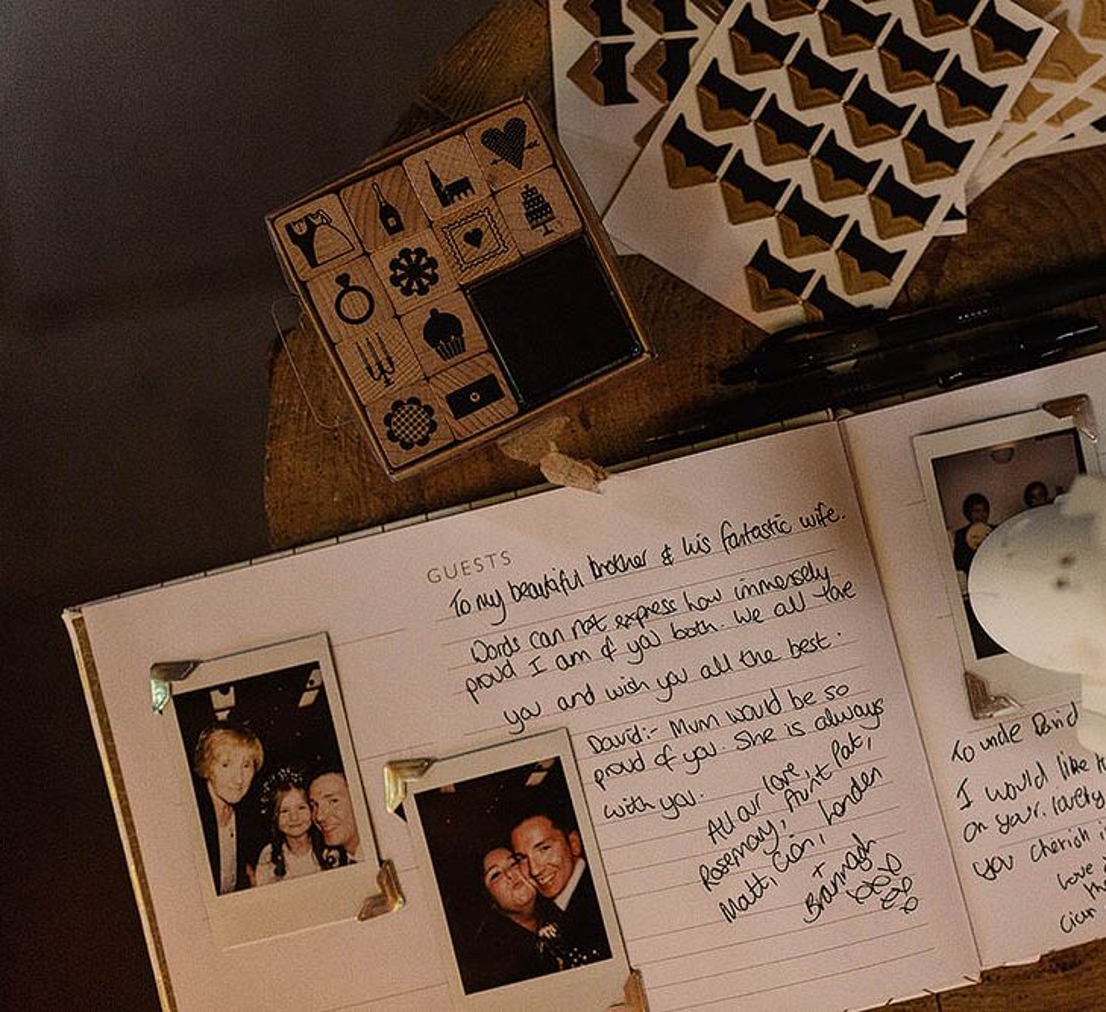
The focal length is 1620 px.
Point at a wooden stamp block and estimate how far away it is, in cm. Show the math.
Position in the image: (410, 424)
Opposite edges: (370, 425), (448, 424)
Span in pixels = √((448 − 370)² + (425 − 424)²) = 78 px
Real span ≈ 2.3 cm
Distance = focal length × real span / span in pixels = 1620 × 2.3 / 78 = 47.8 cm
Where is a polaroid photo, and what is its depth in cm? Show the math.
Position in the image: (272, 792)
Opposite edges: (251, 650), (293, 929)
Span in pixels = √((293 − 251)² + (929 − 650)²) = 282 px
Real span ≈ 8.7 cm
Distance = focal length × real span / span in pixels = 1620 × 8.7 / 282 = 50.0 cm
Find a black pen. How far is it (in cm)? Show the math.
Position in the image: (891, 378)
Opposite edges: (645, 442), (1100, 328)
Span in pixels = √((1100 − 645)² + (442 − 328)²) = 469 px
Real span ≈ 14.4 cm
Distance = focal length × real span / span in pixels = 1620 × 14.4 / 469 = 49.7 cm
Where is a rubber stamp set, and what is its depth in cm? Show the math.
Position in the image: (457, 284)
Opposite edges: (329, 351), (593, 214)
Span in pixels = √((593 − 329)² + (351 − 214)²) = 297 px
Real span ≈ 8.6 cm
Distance = focal length × real span / span in pixels = 1620 × 8.6 / 297 = 46.9 cm
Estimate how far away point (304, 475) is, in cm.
50.2
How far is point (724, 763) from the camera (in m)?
0.50
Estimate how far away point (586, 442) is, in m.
0.50
